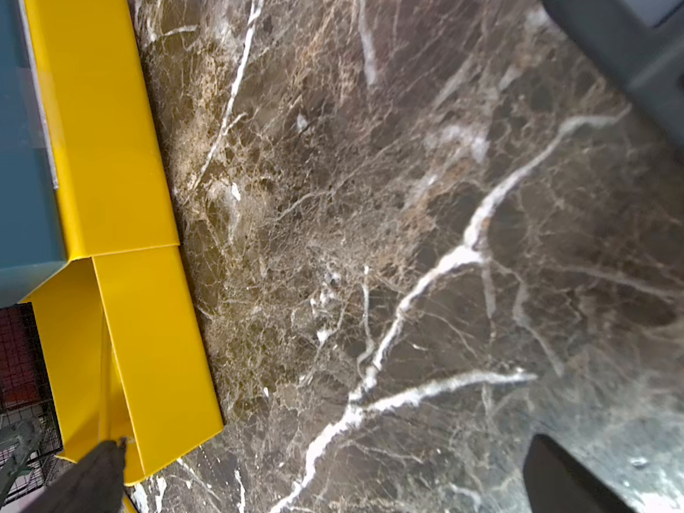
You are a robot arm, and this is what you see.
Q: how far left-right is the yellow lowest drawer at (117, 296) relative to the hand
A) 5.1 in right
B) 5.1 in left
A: B
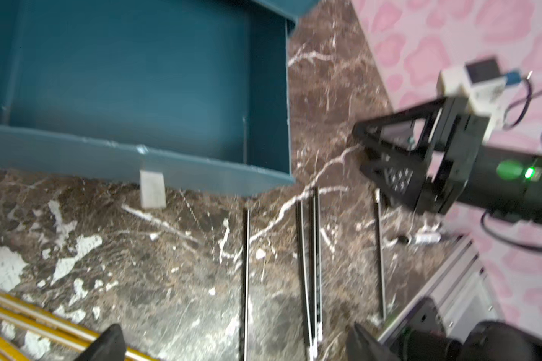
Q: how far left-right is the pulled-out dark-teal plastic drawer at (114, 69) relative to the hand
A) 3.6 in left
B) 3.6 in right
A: A
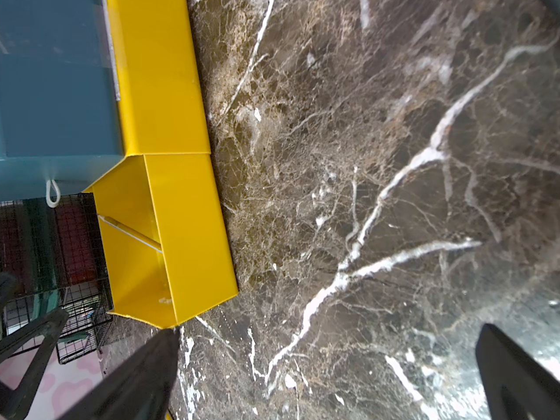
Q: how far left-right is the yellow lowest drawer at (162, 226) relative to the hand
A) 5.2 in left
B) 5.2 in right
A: A
